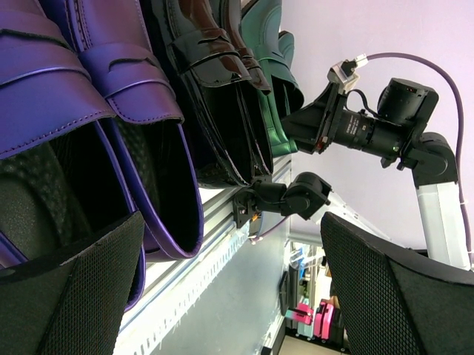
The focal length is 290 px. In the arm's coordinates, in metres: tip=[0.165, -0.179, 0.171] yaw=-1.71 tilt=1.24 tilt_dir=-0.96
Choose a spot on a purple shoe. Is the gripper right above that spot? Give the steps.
Purple shoe: pixel (106, 31)
Going straight down, the gripper lands at: (117, 198)
Offset right in the picture: about 0.019 m (as if seen from straight overhead; perspective puts the point's pixel left of the landing spot)
Offset up in the picture: about 0.106 m
Picture right, in the arm's axes = (cos(yaw), sin(yaw)) = (cos(-1.71), sin(-1.71)) = (-0.139, -0.990)
Picture up, in the arm's axes = (-sin(yaw), cos(yaw)) = (0.990, -0.139)
Move = offset right * picture right + offset up * picture up = 0.019 * (-0.139, -0.990) + 0.106 * (0.990, -0.139) = (0.102, -0.034) m
New position = tip + move = (0.165, -0.179) + (0.102, -0.034) = (0.267, -0.213) m
Distance to move = sqrt(0.102^2 + (-0.034)^2) = 0.108 m
Lined up (within 0.02 m)? 0.108 >= 0.02, so no
